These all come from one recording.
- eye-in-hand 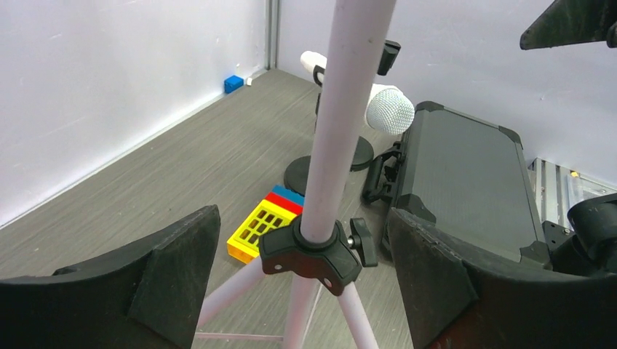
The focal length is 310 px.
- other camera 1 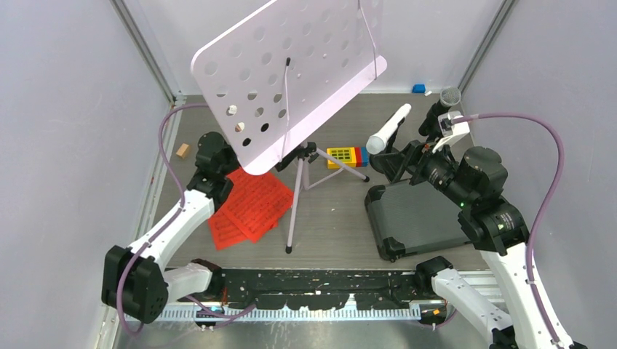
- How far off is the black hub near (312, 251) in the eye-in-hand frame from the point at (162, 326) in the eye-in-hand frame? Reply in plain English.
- The direct distance between the point at (162, 326) in the eye-in-hand frame and the black hub near (312, 251) in the eye-in-hand frame works out to 10.0 centimeters.
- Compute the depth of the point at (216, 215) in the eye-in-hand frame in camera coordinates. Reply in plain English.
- The distance between the lens and the point at (216, 215) in the eye-in-hand frame is 14.7 centimeters.
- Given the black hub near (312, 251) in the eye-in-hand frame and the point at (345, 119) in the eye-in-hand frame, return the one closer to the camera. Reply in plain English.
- Of the two, the black hub near (312, 251) in the eye-in-hand frame and the point at (345, 119) in the eye-in-hand frame, the one nearest the camera is the point at (345, 119) in the eye-in-hand frame.
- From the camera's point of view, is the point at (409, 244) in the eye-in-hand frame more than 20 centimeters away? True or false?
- False.
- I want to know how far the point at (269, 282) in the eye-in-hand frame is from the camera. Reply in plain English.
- The point at (269, 282) in the eye-in-hand frame sits 44.0 centimeters from the camera.
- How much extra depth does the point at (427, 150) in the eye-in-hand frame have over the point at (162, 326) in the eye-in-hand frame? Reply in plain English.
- Relative to the camera, the point at (427, 150) in the eye-in-hand frame is deeper than the point at (162, 326) in the eye-in-hand frame by 42.0 centimeters.
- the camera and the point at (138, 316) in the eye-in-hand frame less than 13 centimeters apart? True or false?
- True.
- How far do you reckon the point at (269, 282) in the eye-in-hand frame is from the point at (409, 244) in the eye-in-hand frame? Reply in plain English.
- The real-world distance between the point at (269, 282) in the eye-in-hand frame and the point at (409, 244) in the eye-in-hand frame is approximately 35.5 centimeters.
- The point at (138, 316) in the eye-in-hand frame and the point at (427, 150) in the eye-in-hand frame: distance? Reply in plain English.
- A string stretched from the point at (138, 316) in the eye-in-hand frame to the point at (427, 150) in the eye-in-hand frame would measure 50.0 centimeters.
